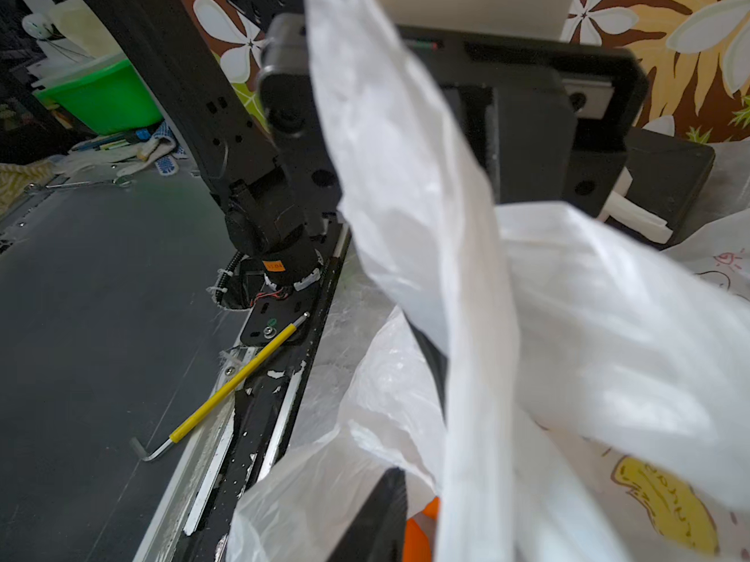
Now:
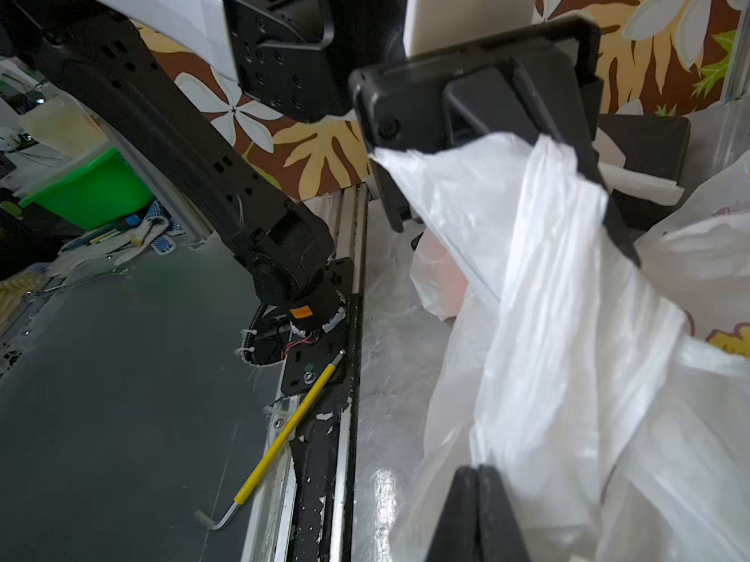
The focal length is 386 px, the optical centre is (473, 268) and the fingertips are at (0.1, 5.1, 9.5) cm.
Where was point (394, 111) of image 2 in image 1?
[299, 97]
